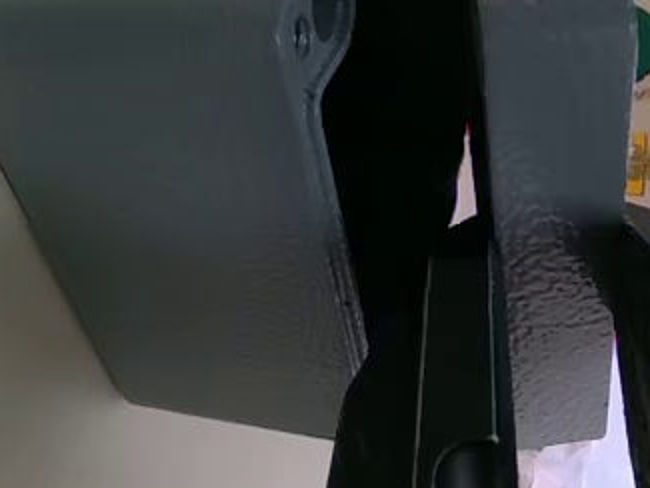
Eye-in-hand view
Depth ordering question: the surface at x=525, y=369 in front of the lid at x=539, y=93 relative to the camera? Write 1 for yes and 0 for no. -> 0
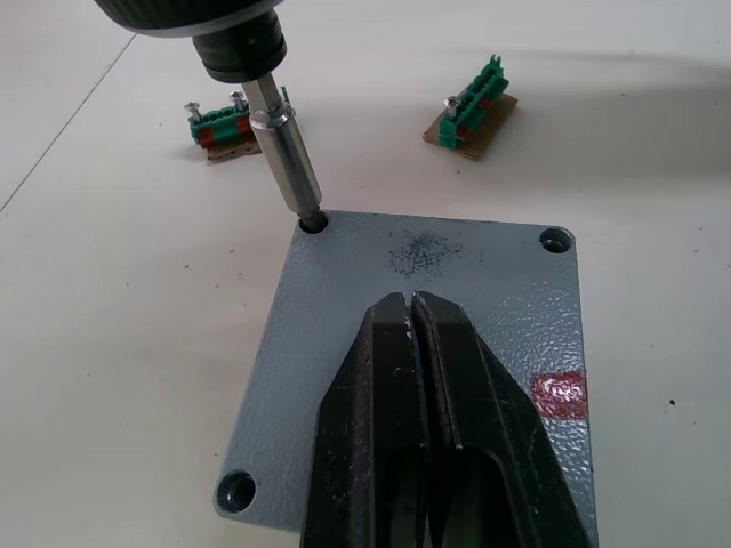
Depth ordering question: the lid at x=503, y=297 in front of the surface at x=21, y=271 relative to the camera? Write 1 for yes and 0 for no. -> 1
